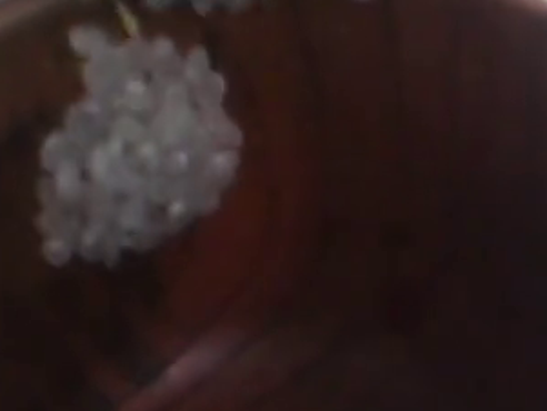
The camera sees the surface at column 460, row 224 at a depth of eleven centimetres.
From the lens, the surface at column 335, row 171 is about eleven centimetres away.
Along the camera's viewing axis, the surface at column 378, row 233 is eleven centimetres out.
Measured in 3D, the distance from the surface at column 378, row 233 to the surface at column 460, row 224 is one centimetre.
The surface at column 386, row 248 lies at roughly eleven centimetres from the camera.
Along the camera's viewing axis, the surface at column 184, row 137 is ten centimetres out.
The camera sees the surface at column 315, row 359 at a depth of twelve centimetres.
The camera is separated from the surface at column 527, row 124 by ten centimetres.
